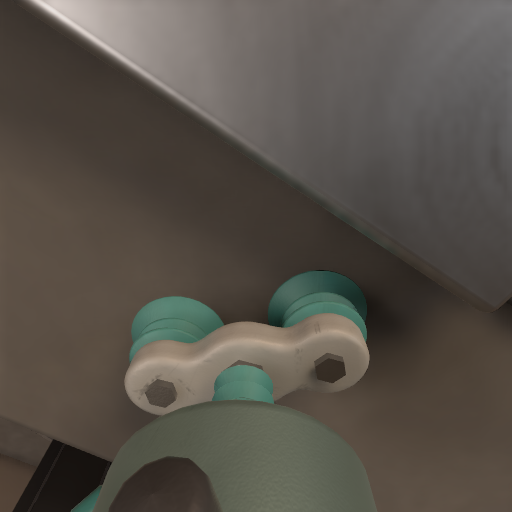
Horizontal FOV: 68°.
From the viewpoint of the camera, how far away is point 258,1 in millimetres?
72

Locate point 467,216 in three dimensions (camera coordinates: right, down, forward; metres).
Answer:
(0.051, -0.009, 0.090)

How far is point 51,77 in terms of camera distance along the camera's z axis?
0.10m

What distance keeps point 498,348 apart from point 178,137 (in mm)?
128

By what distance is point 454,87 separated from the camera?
7.8cm

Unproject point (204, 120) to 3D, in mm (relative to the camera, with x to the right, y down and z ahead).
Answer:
(-11, -29, 81)

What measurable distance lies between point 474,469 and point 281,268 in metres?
0.13

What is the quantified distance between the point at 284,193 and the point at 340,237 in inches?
0.87

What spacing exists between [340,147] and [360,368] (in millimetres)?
59

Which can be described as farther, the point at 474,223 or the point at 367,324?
the point at 367,324

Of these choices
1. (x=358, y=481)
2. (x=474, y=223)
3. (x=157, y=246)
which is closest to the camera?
(x=358, y=481)

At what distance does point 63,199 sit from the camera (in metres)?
0.11

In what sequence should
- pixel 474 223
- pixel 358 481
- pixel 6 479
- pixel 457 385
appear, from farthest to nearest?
pixel 6 479 > pixel 457 385 > pixel 474 223 > pixel 358 481

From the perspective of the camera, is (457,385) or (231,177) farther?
(457,385)

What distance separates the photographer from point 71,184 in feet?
0.35

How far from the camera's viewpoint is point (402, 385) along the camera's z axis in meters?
0.14

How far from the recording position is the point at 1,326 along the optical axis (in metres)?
0.13

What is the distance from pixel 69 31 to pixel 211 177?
0.151ft

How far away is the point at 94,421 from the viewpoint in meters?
0.15

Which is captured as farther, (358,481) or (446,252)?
(446,252)

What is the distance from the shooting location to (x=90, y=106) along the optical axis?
98 mm

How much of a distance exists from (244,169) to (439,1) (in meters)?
0.06

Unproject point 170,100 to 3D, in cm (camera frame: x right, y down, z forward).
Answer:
(-1.8, -3.3, 8.0)
